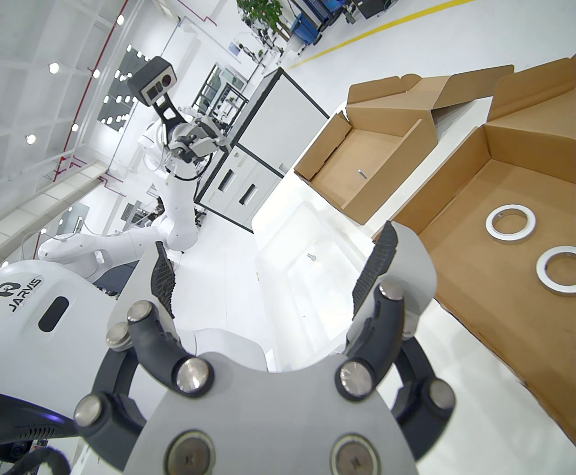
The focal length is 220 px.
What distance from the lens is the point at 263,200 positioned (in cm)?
123.5

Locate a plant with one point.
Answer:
(258, 8)

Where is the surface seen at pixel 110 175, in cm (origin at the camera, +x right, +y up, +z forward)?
(-411.5, 137.3, 525.2)

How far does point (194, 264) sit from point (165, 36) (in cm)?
487.0

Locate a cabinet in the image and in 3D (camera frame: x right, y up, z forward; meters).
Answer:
(265, 148), at (-0.062, 0.416, 1.088)

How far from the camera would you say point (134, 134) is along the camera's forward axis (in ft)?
16.252

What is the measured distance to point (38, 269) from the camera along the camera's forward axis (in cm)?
36.2

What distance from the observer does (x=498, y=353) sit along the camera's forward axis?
0.196 meters

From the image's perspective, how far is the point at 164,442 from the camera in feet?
0.147

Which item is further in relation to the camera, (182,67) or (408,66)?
(182,67)

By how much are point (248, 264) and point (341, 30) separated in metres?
4.318

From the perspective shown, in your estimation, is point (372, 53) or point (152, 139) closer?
point (152, 139)

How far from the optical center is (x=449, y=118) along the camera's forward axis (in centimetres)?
39.1

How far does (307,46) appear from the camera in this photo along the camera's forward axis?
4448 millimetres

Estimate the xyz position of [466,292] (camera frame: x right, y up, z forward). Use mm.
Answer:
(239, -77, 254)

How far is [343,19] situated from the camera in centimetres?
369.0

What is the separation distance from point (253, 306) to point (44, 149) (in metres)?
5.390

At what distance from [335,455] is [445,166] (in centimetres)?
36.1

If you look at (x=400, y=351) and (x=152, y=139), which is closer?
(x=400, y=351)
